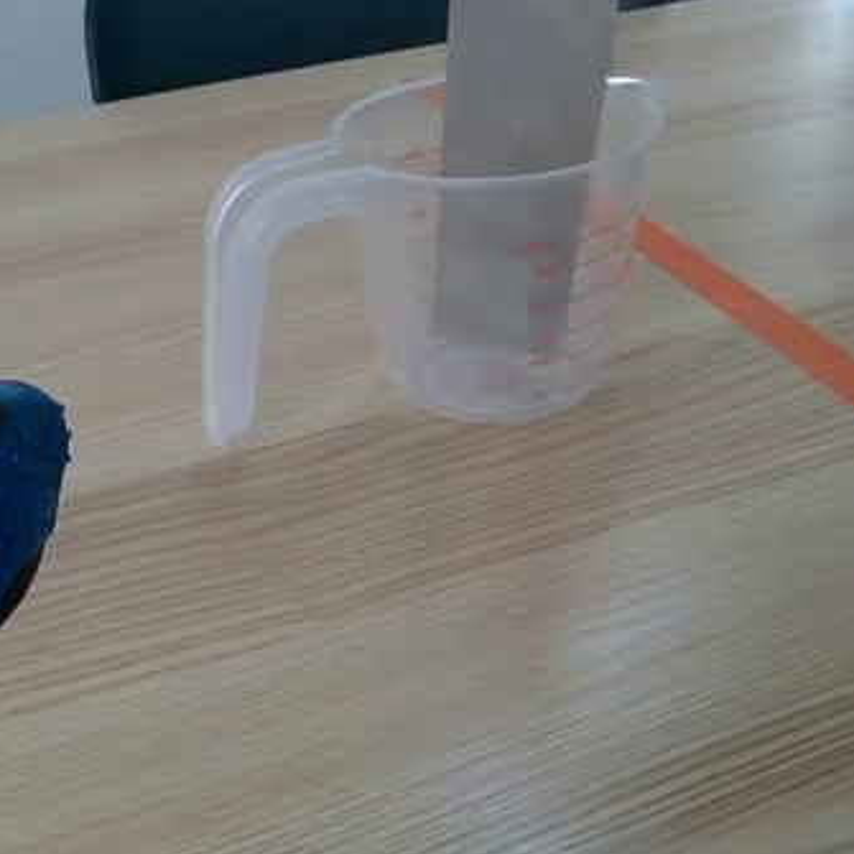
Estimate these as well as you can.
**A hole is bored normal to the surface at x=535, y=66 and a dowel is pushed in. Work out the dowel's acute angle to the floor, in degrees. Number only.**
5

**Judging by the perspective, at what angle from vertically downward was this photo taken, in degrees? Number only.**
55

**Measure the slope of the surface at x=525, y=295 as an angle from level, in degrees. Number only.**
80

